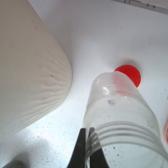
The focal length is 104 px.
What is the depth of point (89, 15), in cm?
33.8
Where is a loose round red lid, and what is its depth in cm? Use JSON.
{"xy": [132, 75], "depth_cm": 26.8}
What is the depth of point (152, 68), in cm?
29.2
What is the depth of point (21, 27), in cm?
9.3
